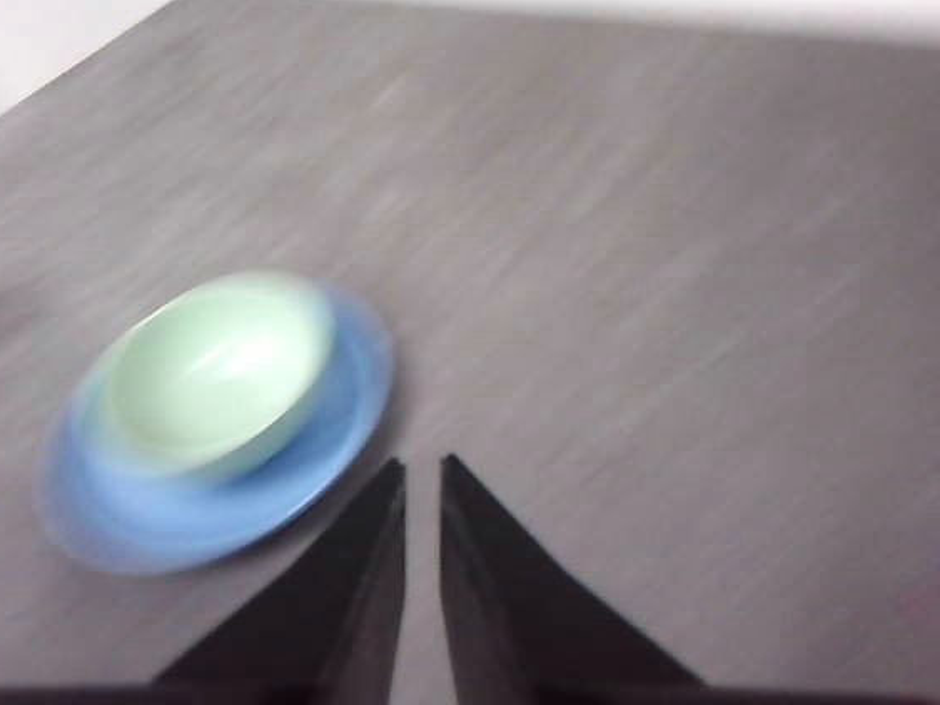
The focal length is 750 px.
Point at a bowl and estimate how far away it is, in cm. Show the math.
Location: (219, 370)
Opposite edges: (101, 366), (318, 379)
Span in the image = √((318 − 101)² + (379 − 366)²) = 217 px
Physical span ≈ 13.6 cm
Distance from the camera = focal length × physical span ÷ span in the image = 750 × 13.6 ÷ 217 = 47.0 cm
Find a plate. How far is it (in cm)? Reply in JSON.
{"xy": [341, 430], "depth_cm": 45.9}
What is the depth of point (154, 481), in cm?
45.2
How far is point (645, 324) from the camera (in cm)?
49.4
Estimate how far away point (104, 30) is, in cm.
121.7
